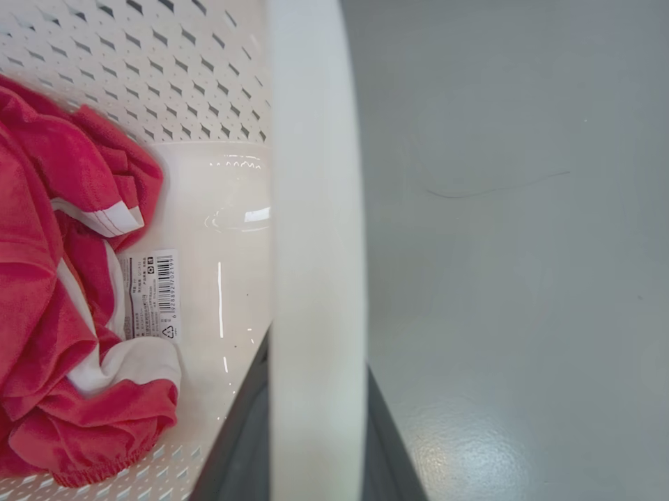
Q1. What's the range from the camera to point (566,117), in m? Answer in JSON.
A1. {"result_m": 0.209}

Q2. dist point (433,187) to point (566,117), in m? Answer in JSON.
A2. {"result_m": 0.081}

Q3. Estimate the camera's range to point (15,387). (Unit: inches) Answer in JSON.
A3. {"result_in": 5.3}

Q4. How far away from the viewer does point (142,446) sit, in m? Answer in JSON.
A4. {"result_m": 0.150}

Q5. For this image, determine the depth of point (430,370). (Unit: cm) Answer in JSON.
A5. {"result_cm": 20.0}

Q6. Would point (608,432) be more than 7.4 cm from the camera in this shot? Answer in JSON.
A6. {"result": true}

